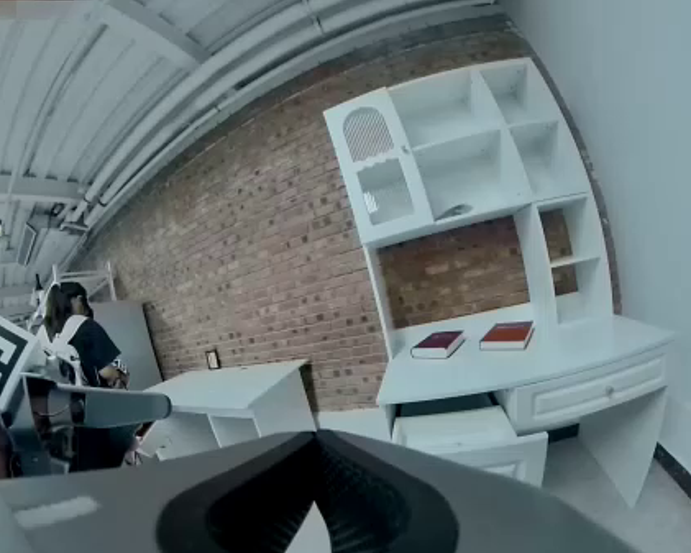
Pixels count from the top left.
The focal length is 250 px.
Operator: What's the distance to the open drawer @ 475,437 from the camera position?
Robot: 630 mm
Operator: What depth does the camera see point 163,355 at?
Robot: 1823 mm
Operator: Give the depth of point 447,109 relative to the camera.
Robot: 1122 mm
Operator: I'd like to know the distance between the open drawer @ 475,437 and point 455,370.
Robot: 221 mm
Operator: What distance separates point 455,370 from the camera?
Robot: 748 mm
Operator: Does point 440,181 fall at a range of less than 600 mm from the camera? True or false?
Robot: false
